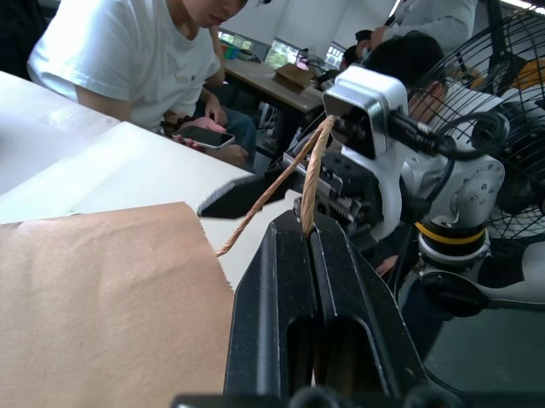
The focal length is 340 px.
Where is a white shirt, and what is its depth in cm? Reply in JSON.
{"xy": [120, 48], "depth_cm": 67.4}
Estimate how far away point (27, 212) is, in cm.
33.2
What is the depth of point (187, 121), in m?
0.928
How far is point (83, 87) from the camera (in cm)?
66.5
